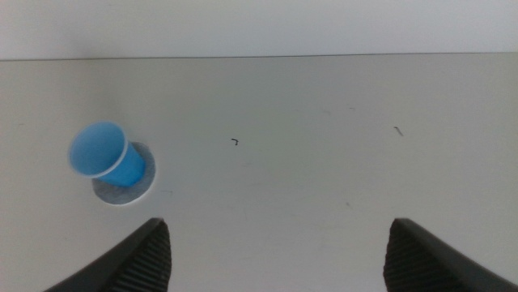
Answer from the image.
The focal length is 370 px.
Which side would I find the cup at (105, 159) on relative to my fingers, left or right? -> left
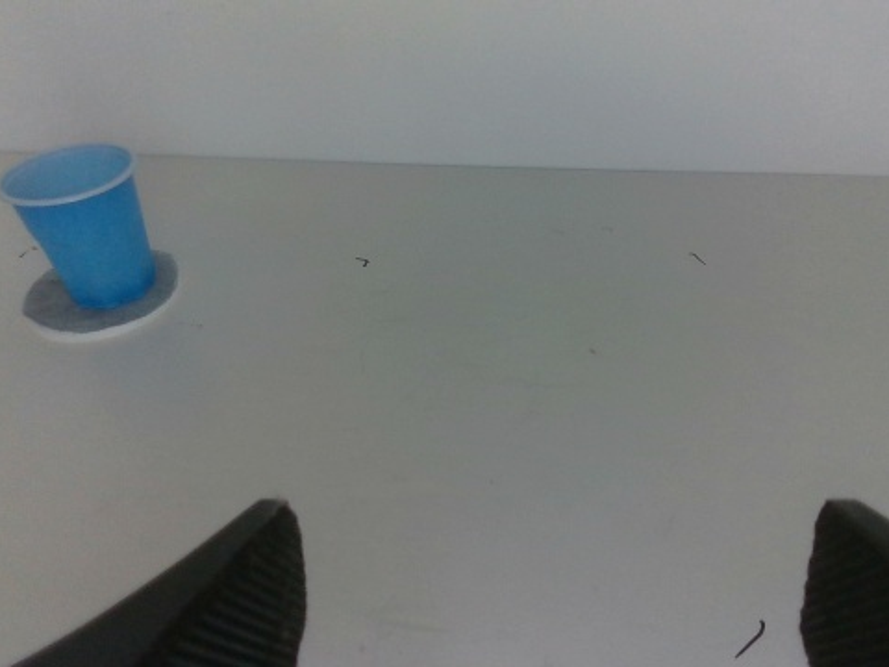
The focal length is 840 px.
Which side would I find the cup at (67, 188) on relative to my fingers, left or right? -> left
